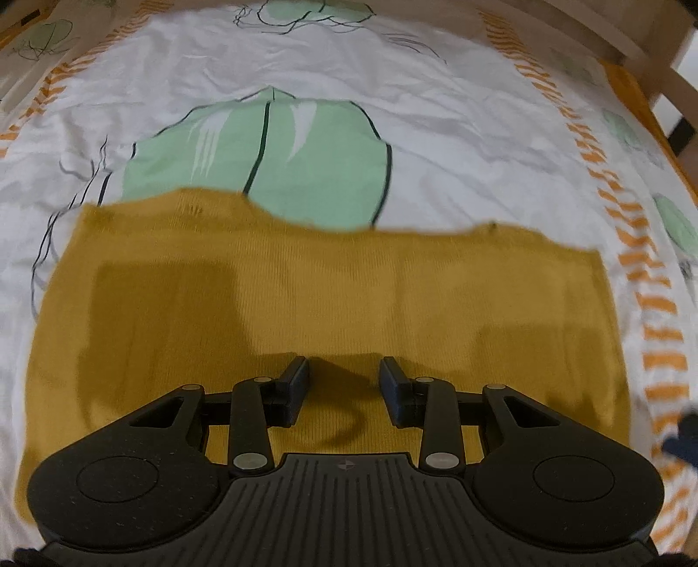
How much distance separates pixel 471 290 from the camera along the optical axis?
185mm

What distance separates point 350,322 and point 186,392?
0.317 ft

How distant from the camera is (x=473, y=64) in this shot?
37.9 centimetres

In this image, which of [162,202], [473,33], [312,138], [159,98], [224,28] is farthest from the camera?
[473,33]

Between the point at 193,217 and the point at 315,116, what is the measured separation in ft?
0.418

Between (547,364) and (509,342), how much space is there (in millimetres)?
31

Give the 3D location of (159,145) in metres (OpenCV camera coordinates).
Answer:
(-0.159, -0.127, 0.226)

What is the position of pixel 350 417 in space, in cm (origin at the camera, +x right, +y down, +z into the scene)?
(0.2, 5.9, 14.6)

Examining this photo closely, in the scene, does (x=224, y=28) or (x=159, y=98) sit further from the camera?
(x=224, y=28)

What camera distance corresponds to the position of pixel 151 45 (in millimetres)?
332

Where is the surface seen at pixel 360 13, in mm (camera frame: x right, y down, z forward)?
(30, -520, 438)

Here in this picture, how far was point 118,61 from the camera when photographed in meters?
0.308

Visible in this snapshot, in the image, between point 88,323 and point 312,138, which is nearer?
point 88,323

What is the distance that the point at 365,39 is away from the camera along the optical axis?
355 mm

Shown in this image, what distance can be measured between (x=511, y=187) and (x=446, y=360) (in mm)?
176

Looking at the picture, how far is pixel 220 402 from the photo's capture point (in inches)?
3.63

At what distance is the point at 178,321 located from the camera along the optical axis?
15.8cm

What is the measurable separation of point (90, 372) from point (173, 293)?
0.227 feet

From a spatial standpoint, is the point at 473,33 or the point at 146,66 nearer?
the point at 146,66

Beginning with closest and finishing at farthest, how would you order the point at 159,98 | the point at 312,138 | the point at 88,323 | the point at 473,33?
the point at 88,323, the point at 312,138, the point at 159,98, the point at 473,33

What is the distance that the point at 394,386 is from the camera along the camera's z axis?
0.112 meters

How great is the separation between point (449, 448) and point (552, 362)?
14.8 cm

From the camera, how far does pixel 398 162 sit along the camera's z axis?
232 millimetres
